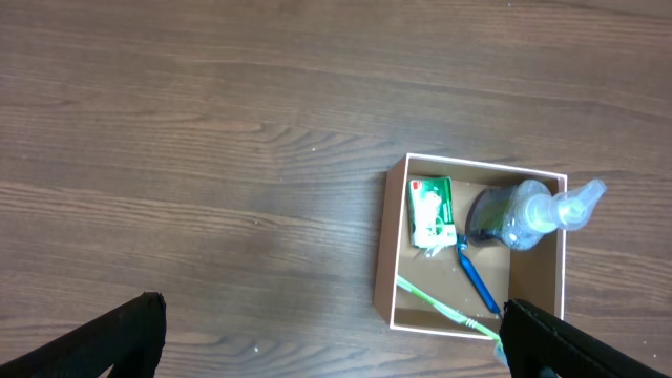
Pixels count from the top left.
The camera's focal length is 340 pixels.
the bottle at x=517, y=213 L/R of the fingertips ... right
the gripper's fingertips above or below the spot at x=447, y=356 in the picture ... above
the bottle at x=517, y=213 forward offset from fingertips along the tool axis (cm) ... 24.5
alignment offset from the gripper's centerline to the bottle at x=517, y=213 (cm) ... right: 19.2, down: 11.0
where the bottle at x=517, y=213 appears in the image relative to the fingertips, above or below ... above
